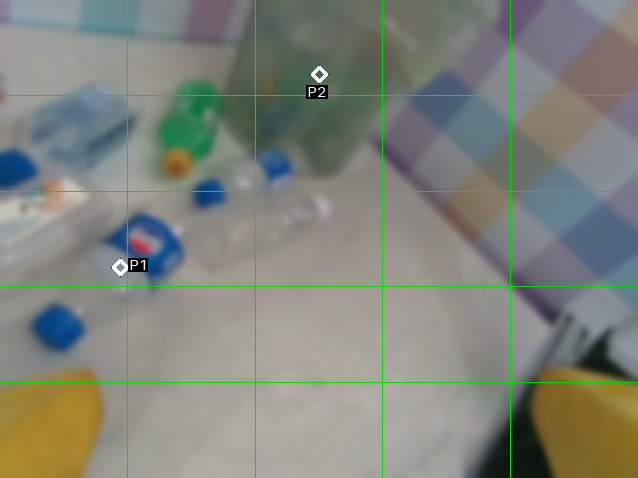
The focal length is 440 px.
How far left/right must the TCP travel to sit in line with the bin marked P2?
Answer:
It comes to 0.3 inches right.
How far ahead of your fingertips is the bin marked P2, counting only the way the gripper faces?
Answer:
I'd say 17.7 inches.
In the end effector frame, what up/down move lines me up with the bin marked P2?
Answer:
A correction of 0.6 inches up.
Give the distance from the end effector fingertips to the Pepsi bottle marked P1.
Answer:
Something like 10.3 inches.
